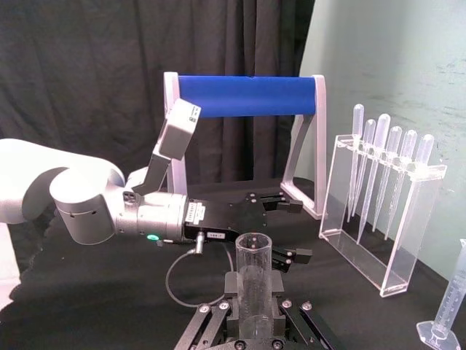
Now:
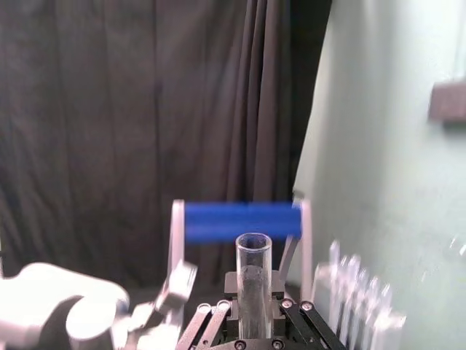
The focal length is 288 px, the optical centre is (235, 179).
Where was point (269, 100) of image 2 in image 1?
[268, 21]
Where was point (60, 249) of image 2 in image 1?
hidden
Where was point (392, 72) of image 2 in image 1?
out of view
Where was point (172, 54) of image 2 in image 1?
out of view
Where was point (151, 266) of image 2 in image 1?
hidden
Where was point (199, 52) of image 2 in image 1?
out of view
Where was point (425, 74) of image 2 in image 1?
out of view
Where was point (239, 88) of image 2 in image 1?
[235, 12]
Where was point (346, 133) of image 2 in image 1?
[351, 62]
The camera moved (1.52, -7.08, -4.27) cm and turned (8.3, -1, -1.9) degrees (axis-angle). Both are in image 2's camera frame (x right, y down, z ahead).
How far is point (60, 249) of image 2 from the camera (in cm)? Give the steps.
In image 1: hidden, so can't triangulate
Estimated depth ≈ 116.0 cm
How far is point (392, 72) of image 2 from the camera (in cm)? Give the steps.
In image 1: out of view, so can't triangulate
Estimated depth ≈ 84.4 cm
